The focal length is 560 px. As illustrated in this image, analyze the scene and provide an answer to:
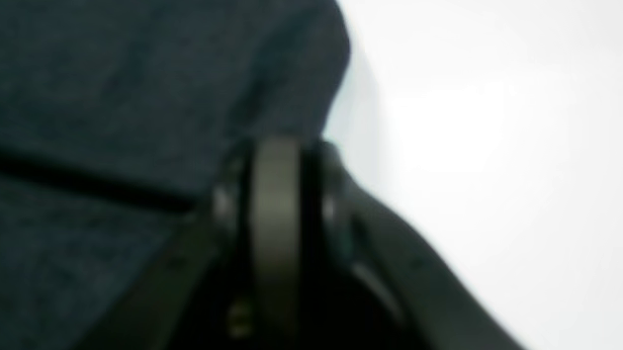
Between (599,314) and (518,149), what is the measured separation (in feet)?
0.138

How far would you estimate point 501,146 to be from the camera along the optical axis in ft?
0.439

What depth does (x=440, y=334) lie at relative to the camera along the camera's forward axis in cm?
6.8

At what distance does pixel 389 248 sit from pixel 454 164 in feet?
0.170

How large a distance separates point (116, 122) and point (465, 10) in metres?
0.089

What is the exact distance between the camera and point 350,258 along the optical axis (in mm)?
89

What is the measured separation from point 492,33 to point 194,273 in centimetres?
9.9

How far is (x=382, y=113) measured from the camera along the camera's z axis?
5.27 inches

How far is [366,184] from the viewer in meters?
0.129

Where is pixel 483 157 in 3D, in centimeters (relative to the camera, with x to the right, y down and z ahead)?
(4.1, -0.4, 13.3)

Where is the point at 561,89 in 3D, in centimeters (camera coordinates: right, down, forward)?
(6.1, -2.0, 13.8)

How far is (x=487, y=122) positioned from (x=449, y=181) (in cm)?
1.8

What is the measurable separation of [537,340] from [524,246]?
2.1 centimetres

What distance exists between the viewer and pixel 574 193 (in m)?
0.132

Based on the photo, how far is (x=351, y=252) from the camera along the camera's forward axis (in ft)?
0.294

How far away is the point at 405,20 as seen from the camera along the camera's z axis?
14.0 centimetres

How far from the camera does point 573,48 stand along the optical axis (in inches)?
5.57

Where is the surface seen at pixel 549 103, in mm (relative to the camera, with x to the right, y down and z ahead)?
(58, -17, 137)
